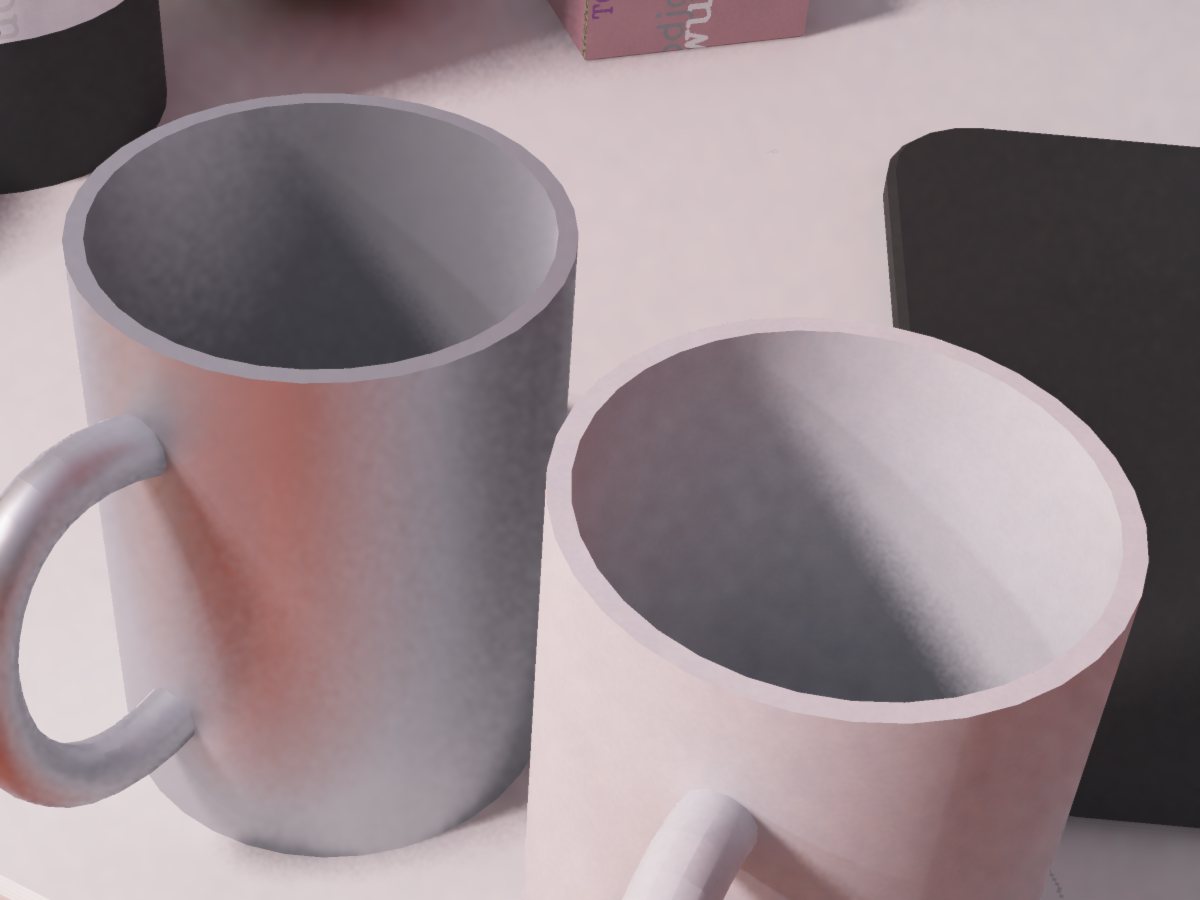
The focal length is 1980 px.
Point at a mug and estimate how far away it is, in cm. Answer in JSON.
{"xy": [308, 498], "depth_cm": 27.9}
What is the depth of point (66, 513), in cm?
27.0
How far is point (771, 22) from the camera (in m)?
0.551
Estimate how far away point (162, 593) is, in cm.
30.2
